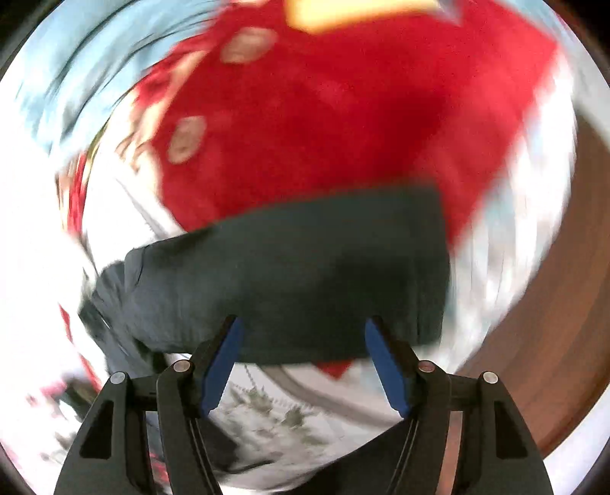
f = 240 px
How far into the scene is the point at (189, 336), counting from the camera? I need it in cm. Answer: approx. 18.7 centimetres
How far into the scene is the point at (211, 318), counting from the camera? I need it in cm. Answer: approx. 17.3 centimetres
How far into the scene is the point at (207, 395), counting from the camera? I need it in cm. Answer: approx. 6.8 centimetres
